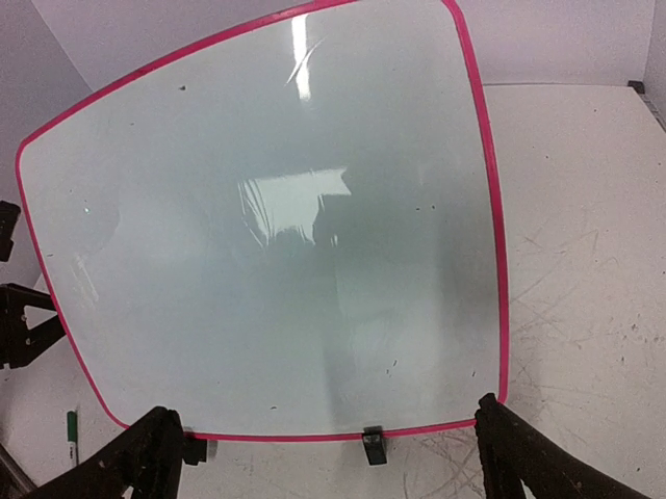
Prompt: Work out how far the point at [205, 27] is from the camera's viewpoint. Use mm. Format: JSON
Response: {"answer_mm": 541}

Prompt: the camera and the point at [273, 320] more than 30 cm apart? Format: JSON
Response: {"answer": false}

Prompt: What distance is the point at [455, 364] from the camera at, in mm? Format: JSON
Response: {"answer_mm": 214}

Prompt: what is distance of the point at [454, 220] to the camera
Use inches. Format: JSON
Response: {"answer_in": 7.5}

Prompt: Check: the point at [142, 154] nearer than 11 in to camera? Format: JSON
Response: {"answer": true}

